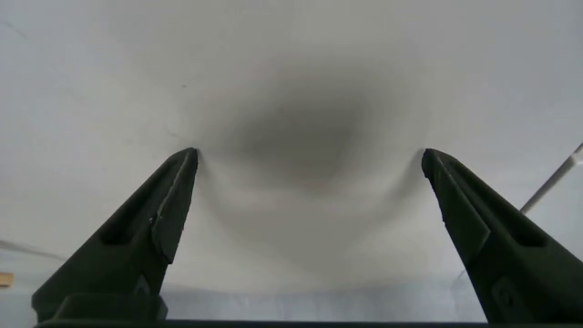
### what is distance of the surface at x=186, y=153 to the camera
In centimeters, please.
12.9 cm

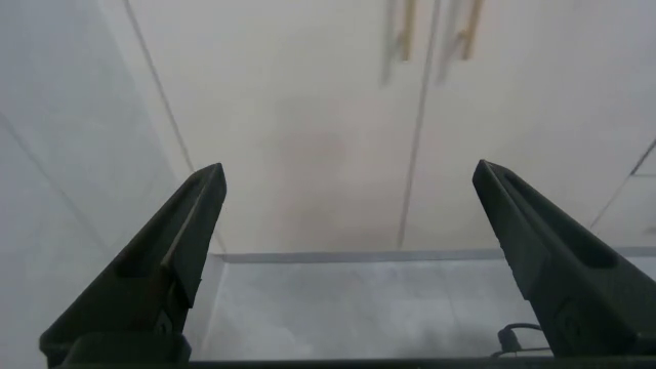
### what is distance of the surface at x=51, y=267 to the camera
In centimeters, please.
38.0 cm

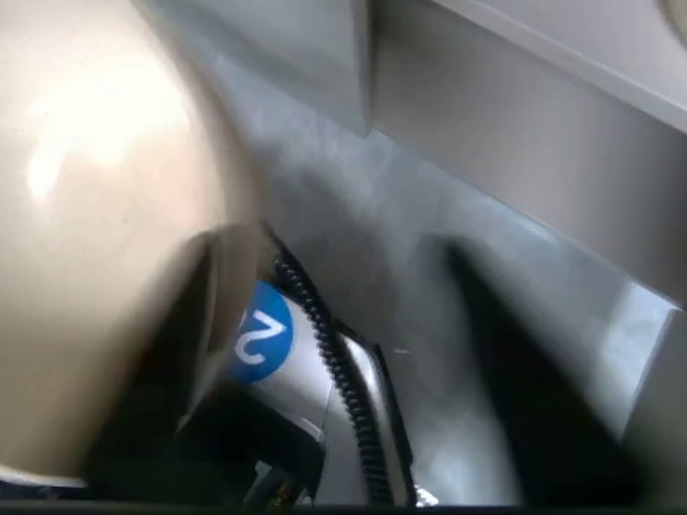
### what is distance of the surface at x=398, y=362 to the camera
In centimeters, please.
64.3 cm

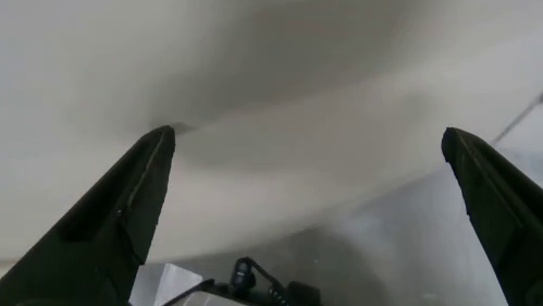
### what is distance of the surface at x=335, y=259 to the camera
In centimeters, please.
67.8 cm

